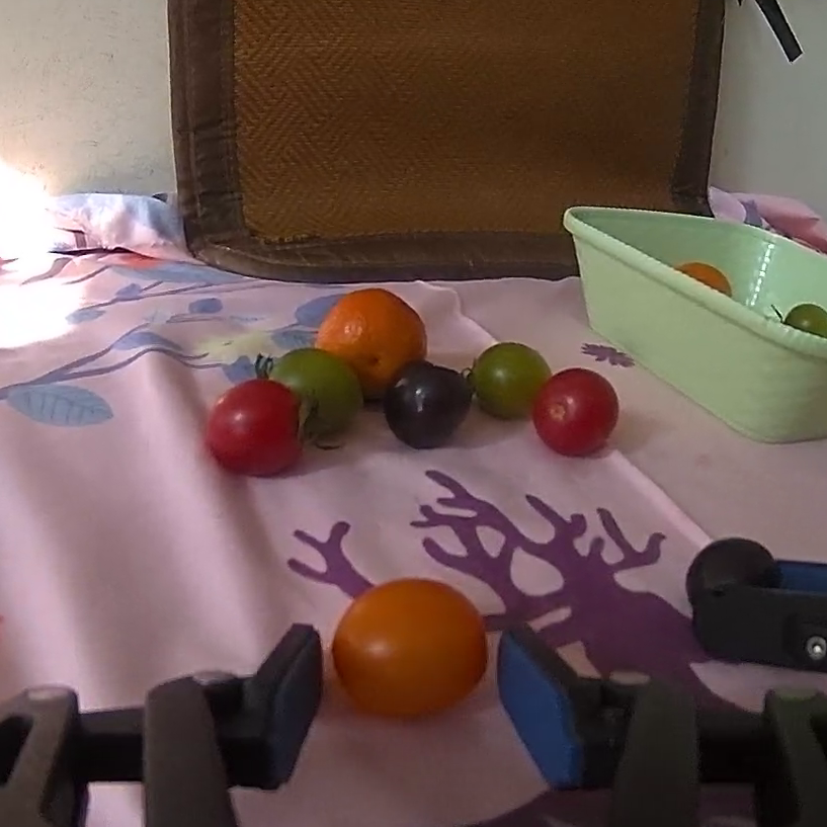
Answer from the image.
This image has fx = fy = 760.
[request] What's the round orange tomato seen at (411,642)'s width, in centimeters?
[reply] 3.1 cm
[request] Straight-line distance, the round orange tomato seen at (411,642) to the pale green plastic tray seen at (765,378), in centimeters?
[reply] 19.7 cm
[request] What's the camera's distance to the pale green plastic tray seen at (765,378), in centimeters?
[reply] 26.9 cm
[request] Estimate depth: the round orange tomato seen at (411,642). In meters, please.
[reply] 0.144 m
